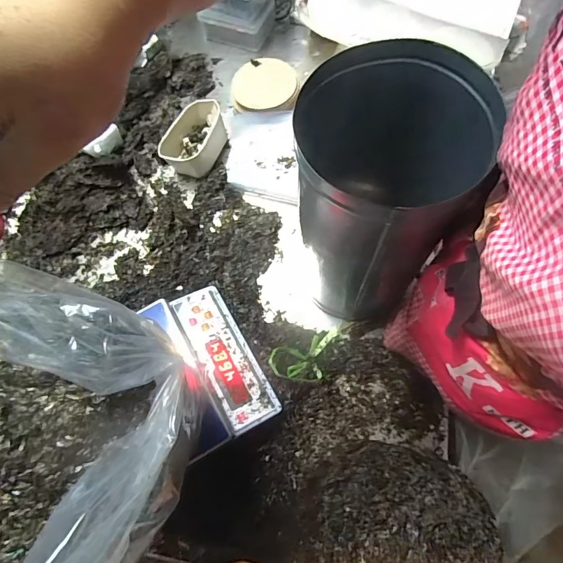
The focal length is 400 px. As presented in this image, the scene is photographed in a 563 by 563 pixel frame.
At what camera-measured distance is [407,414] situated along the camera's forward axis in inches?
28.36

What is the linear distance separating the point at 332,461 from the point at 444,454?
36.9 cm

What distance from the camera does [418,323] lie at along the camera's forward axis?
53.6cm

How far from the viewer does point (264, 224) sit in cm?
85.6

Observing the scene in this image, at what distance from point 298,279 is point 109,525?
65.3cm

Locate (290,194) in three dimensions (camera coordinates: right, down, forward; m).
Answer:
(0.021, -0.190, 0.869)

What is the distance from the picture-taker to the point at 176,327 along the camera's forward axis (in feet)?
2.295

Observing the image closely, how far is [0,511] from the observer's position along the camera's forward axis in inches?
9.41

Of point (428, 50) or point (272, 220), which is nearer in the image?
point (428, 50)

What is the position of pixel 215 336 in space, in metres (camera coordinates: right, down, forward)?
(-0.122, 0.100, 0.730)

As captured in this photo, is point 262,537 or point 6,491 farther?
point 262,537

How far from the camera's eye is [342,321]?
30.56 inches

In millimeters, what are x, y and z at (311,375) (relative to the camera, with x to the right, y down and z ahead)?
(56, 174, 742)

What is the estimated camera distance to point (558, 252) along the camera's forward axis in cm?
24.5

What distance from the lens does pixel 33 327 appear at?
27.0cm

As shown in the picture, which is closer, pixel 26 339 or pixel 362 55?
pixel 26 339

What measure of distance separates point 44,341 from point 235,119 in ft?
2.622

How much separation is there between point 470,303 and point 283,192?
0.543m

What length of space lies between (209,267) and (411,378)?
1.477ft

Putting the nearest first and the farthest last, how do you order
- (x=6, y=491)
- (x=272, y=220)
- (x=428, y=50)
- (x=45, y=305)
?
(x=6, y=491), (x=45, y=305), (x=428, y=50), (x=272, y=220)

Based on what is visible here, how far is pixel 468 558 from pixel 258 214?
0.684 metres

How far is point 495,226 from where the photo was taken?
340 mm

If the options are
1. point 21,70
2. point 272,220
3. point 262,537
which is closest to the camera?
point 21,70
